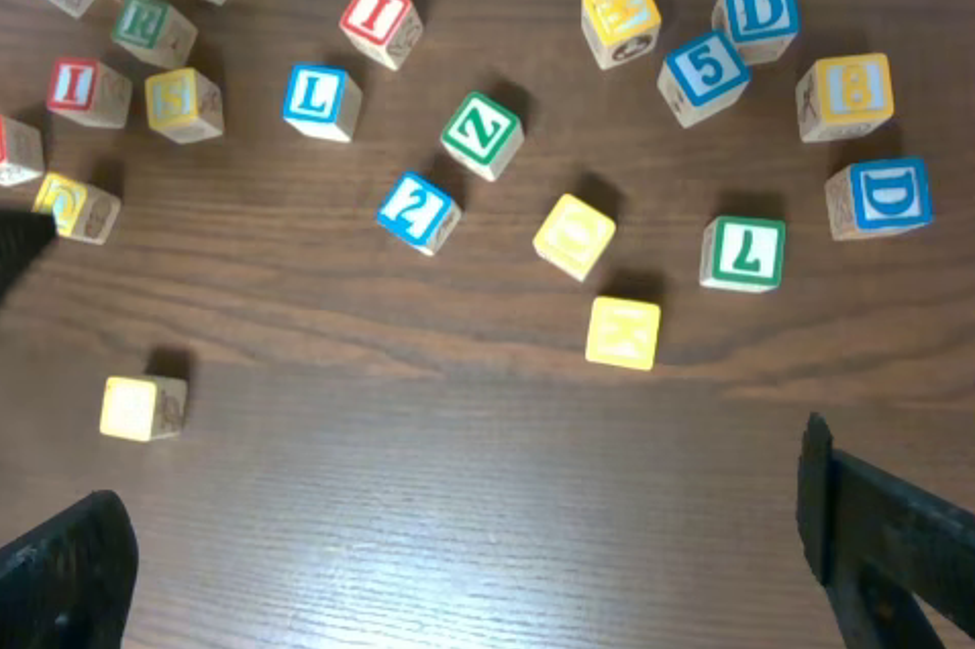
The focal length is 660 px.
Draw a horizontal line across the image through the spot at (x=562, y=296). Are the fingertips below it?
Yes.

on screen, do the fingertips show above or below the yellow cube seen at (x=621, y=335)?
Below.

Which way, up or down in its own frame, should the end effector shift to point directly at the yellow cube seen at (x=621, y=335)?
Down.

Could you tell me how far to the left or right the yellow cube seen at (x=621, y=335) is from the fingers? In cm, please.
Right: 8.1 cm.

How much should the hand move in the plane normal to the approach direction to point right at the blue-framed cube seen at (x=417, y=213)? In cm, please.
Left: 1.5 cm and down: 3.5 cm.

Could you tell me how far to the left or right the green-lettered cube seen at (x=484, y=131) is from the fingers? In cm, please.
Right: 1.8 cm.

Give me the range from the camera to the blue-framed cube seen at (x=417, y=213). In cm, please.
Around 33.0 cm.

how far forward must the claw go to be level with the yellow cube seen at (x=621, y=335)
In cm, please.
Around 19.8 cm.

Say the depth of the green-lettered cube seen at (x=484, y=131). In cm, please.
Around 32.8 cm.

